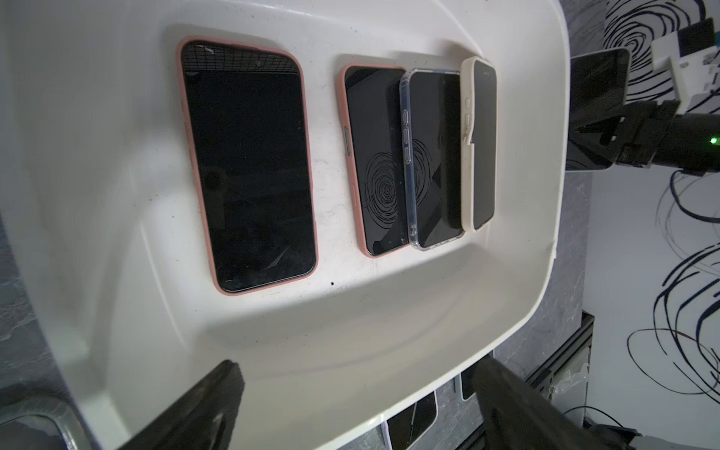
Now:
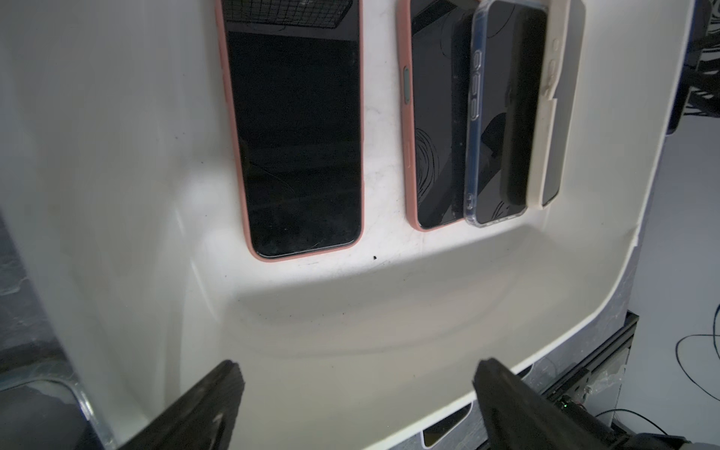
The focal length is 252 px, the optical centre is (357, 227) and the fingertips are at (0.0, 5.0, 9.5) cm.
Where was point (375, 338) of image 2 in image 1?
[334, 355]
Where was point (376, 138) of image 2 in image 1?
[326, 183]
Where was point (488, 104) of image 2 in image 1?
[424, 148]
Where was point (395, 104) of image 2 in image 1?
[340, 155]
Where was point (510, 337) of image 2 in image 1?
[459, 341]
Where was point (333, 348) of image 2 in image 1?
[296, 367]
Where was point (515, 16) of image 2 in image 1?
[437, 80]
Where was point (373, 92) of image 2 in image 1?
[319, 147]
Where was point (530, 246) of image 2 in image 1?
[476, 262]
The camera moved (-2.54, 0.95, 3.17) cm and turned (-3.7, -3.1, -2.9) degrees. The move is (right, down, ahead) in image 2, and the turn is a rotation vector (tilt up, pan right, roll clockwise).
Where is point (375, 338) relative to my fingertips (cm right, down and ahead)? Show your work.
In image 1: (334, 355)
Lens distortion: small
Without the rotation = (334, 355) rotated by (3.7, 3.1, 2.9) degrees = (342, 334)
Disparity in x = 342 - 375 = -33 px
Pixels from centre = 342 - 357 = -15 px
Depth = (focal length × move right - pixels from centre × move ahead) / disparity = (252 × (-2.54) - (-15) × 3.17) / (-33) = (-640.08 - (-47.55)) / (-33) = -592.53 / (-33) = 18.0 cm
Right of the camera ≈ 1.3 cm
Down from the camera ≈ 7.4 cm
Offset = (right, down, depth) - fingertips = (1.3, 7.4, 18.0) - (0.0, 5.0, 9.5) = (1.3, 2.4, 8.5) cm
Between the fingers? no
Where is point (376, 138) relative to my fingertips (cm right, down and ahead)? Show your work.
In image 1: (326, 183)
Lens distortion: small
Without the rotation = (326, 183) rotated by (3.7, 3.1, 2.9) degrees = (342, 165)
Disparity in x = 342 - 376 = -34 px
Pixels from centre = 342 - 357 = -15 px
Depth = (focal length × move right - pixels from centre × move ahead) / disparity = (252 × (-2.54) - (-15) × 3.17) / (-34) = (-640.08 - (-47.55)) / (-34) = -592.53 / (-34) = 17.4 cm
Right of the camera ≈ 1.3 cm
Down from the camera ≈ -5.8 cm
Offset = (right, down, depth) - fingertips = (1.3, -5.8, 17.4) - (0.0, 5.0, 9.5) = (1.3, -10.8, 7.9) cm
Between the fingers? no
